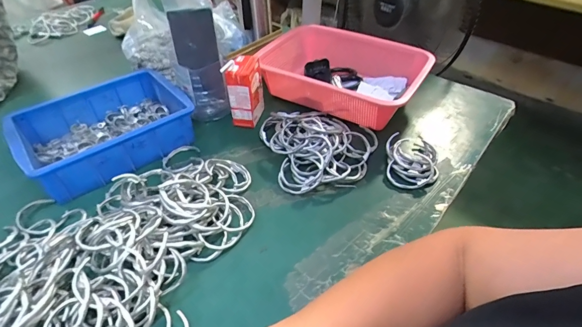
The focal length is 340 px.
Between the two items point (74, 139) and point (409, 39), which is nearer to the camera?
point (74, 139)

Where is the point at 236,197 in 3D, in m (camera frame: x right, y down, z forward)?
(-0.077, 0.047, 0.478)

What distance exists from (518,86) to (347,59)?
5.834 ft

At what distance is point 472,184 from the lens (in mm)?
1510

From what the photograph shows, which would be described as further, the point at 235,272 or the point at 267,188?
the point at 267,188

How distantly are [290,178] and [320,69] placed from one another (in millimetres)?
272

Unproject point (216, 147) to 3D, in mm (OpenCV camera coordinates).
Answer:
(-127, -27, 578)

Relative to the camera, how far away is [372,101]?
20.85 inches

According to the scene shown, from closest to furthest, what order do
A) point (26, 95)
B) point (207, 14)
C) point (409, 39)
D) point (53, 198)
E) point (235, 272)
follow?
point (235, 272), point (53, 198), point (207, 14), point (26, 95), point (409, 39)

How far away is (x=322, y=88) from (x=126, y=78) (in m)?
0.351

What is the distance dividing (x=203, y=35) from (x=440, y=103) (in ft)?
1.504

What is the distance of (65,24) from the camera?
905 mm

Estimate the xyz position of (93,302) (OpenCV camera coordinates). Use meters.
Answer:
(-0.191, 0.134, 0.329)

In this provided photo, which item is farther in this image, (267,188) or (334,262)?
(267,188)

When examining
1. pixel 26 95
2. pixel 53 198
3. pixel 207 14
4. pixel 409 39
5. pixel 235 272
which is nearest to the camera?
pixel 235 272

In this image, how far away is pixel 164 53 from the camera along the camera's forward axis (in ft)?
2.114

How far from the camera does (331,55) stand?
2.503 ft

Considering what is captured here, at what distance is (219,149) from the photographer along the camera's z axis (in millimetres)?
572

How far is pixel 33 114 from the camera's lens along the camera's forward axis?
1.770ft

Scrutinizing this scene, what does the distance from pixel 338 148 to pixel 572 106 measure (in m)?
2.121

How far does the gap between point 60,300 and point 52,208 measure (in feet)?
0.615

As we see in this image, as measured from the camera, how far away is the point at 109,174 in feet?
1.663

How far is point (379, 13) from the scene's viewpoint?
83.5 centimetres
